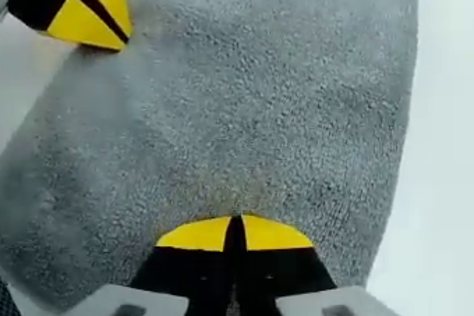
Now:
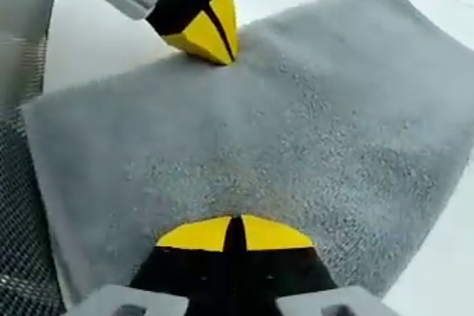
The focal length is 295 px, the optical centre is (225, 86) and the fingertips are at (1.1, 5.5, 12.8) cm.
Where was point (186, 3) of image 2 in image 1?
out of view
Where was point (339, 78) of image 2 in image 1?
[258, 16]
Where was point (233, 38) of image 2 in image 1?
[121, 10]
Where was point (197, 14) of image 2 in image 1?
[64, 1]
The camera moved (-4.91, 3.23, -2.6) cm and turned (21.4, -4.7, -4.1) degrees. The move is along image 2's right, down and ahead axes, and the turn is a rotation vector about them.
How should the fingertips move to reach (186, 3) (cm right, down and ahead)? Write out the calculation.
In image 1: out of view, so can't triangulate
Depth: about 16.1 cm
Right of the camera: about -2.2 cm
Down from the camera: about -4.7 cm
From the fingertips = (right, down, depth) - fingertips = (-2.2, -4.7, 16.1) - (1.1, 5.5, 12.8) = (-3.3, -10.2, 3.3) cm
Between the fingers? no
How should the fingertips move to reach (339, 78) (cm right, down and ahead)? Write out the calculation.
In image 1: (258, 16)
Lens distortion: too large to triangulate
Depth: about 18.4 cm
Right of the camera: about 7.5 cm
Down from the camera: about -0.5 cm
From the fingertips = (right, down, depth) - fingertips = (7.5, -0.5, 18.4) - (1.1, 5.5, 12.8) = (6.4, -6.0, 5.6) cm
Between the fingers? no
